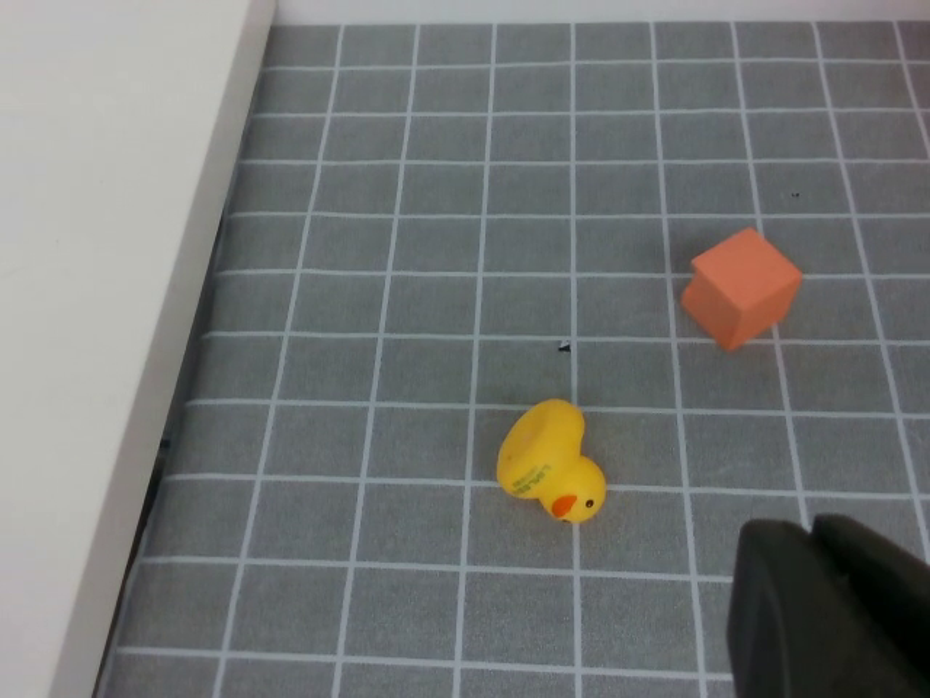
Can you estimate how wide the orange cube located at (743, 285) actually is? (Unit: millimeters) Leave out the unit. 51
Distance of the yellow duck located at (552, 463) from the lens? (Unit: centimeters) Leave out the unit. 36.7
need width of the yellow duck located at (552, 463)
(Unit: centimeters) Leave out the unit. 4.8
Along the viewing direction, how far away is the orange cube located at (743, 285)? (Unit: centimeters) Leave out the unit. 41.2
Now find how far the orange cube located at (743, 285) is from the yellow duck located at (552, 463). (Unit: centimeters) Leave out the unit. 12.9
